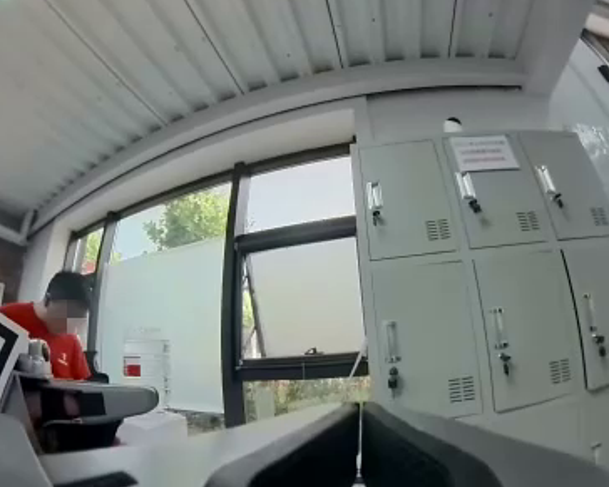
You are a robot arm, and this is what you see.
the lockers at <489, 295> distance to camera:
53.5 centimetres
depth order the spot at <399, 168> vs the spot at <233, 250> - farther:
the spot at <233, 250>
relative depth the spot at <322, 226> wrt the spot at <479, 325>:
105.7 centimetres
measured depth of the spot at <474, 248>:
59.5 centimetres
